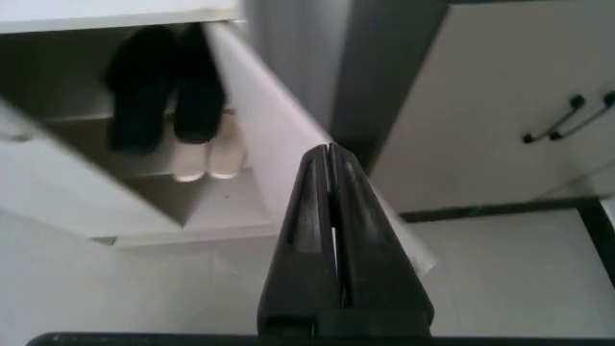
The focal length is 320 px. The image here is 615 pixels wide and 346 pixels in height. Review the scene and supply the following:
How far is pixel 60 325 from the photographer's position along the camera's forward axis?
0.865 m

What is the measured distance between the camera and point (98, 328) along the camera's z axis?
2.797ft

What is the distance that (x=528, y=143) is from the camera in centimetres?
46.0

